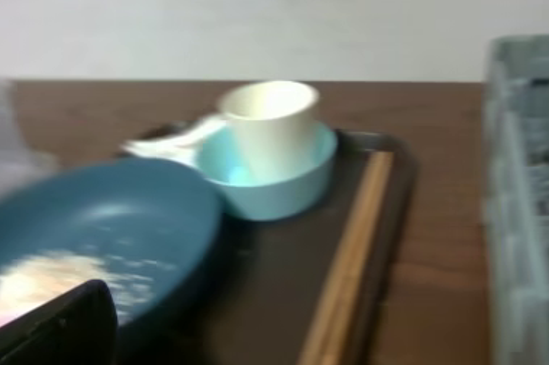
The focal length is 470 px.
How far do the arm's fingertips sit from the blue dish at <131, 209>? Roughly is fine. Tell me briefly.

My estimate: 34 cm.

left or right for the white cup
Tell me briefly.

Easy: left.

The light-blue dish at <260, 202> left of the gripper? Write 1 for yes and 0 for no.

1

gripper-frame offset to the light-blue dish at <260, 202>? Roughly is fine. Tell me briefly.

You'd move 6 cm left, 12 cm down and 24 cm forward.

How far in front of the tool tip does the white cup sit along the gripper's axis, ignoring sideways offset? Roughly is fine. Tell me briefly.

Around 26 cm forward.

